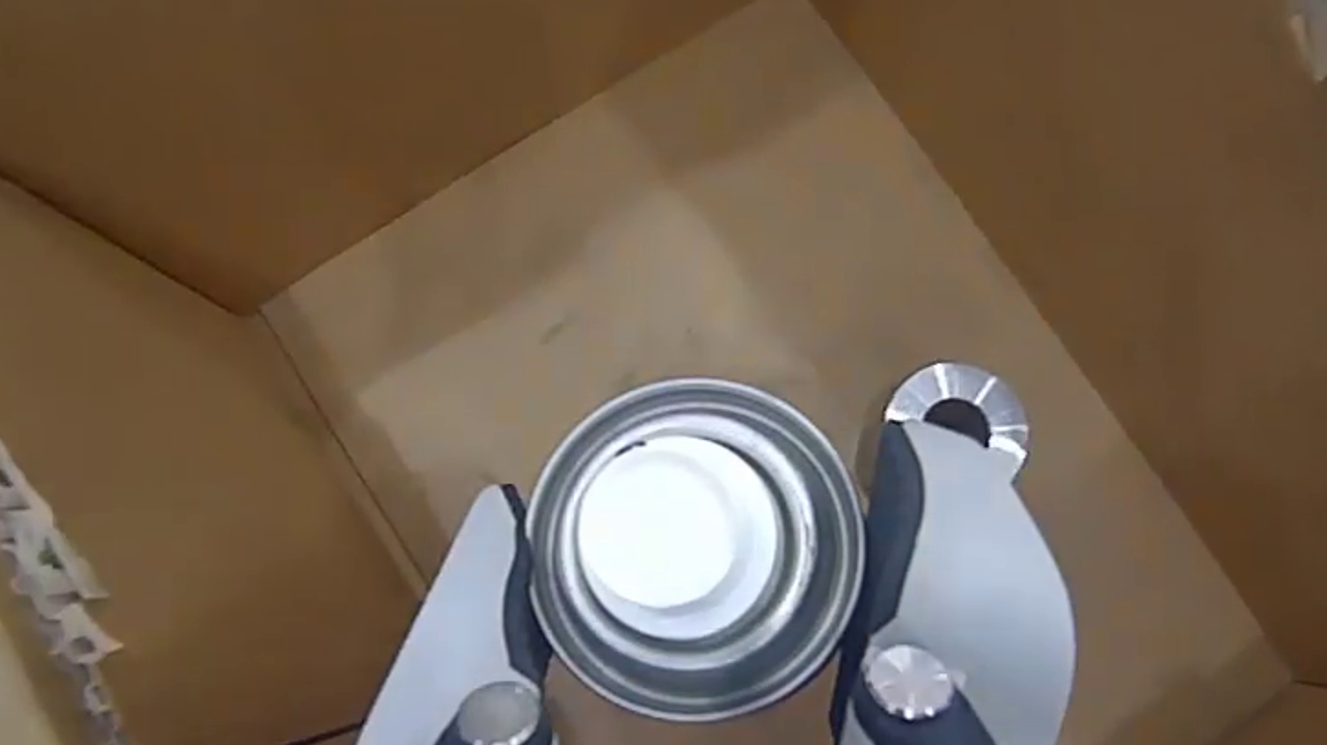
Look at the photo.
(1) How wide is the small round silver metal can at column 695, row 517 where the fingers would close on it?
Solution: 0.037 m, roughly.
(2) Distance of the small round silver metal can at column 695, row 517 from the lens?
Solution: 0.093 m from the camera.
